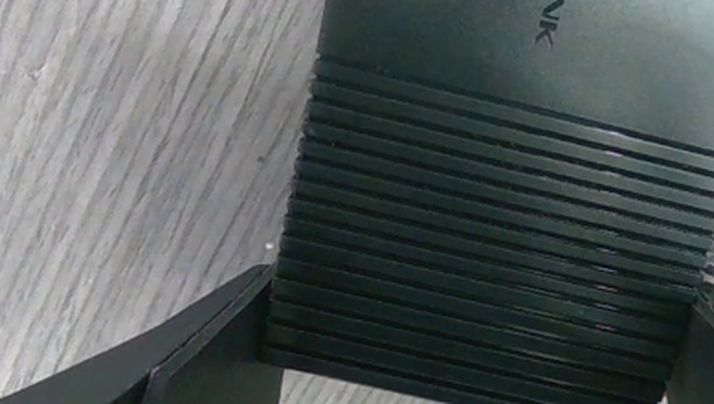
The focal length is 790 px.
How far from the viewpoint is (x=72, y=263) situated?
0.530 ft

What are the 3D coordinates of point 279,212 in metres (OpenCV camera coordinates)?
(-0.014, 0.002, 0.152)

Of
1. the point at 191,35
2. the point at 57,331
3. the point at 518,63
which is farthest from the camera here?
the point at 57,331

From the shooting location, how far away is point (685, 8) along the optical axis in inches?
4.13

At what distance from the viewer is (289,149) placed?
14.8 centimetres

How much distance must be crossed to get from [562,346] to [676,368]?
0.022 meters

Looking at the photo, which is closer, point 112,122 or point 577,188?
point 577,188

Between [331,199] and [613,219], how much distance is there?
4.2 centimetres

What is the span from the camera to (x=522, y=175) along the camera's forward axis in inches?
4.54

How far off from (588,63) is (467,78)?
17 mm

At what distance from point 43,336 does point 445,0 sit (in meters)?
0.108

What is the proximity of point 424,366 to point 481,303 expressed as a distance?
14 mm

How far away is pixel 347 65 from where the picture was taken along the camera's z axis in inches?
4.53

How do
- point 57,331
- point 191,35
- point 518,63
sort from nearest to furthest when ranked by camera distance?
1. point 518,63
2. point 191,35
3. point 57,331

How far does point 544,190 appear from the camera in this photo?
0.379ft

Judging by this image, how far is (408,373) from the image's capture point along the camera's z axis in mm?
126

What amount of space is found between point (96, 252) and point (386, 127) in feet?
0.235

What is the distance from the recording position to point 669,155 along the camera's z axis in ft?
0.365

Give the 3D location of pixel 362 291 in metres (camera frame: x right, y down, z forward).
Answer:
(0.001, 0.014, 0.125)

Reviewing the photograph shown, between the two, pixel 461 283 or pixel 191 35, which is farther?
pixel 191 35

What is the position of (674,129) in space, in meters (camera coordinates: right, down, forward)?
(0.046, -0.011, 0.110)

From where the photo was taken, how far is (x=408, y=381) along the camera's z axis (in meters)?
0.127

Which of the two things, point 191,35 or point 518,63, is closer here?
point 518,63
